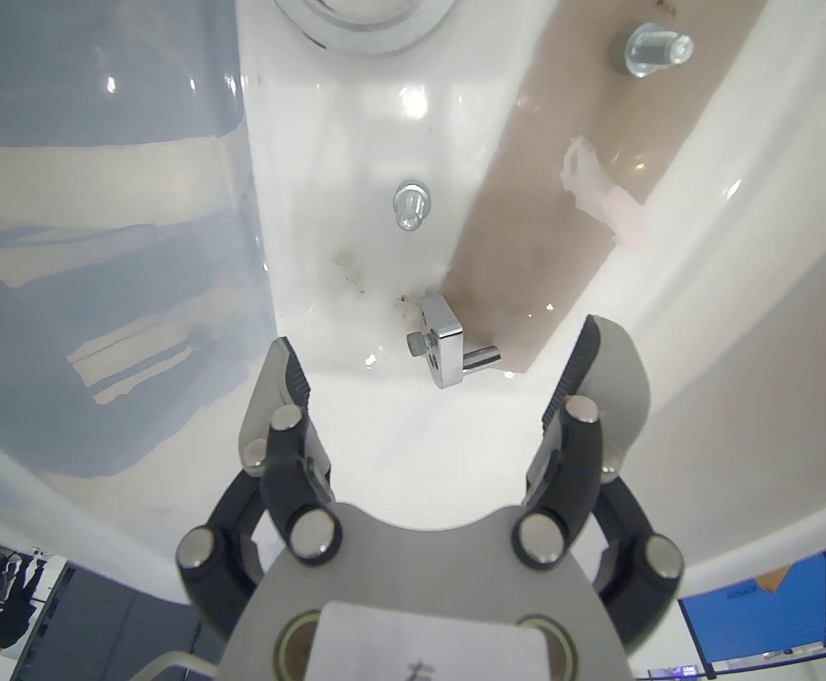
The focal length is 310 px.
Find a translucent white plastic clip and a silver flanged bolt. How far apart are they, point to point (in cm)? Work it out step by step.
Translucent white plastic clip: pixel (600, 195), depth ≈ 10.9 cm
Silver flanged bolt: pixel (410, 204), depth ≈ 10.9 cm
Gap in the image plane ≈ 6.8 cm
Depth gap = 10.9 - 10.9 = 0.0 cm
Total distance = sqrt(gap in the image plane^2 + depth gap^2) = sqrt(6.8^2 + 0.0^2) = 6.8 cm
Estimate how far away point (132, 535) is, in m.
0.07
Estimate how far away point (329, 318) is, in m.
0.14
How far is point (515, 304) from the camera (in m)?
0.14
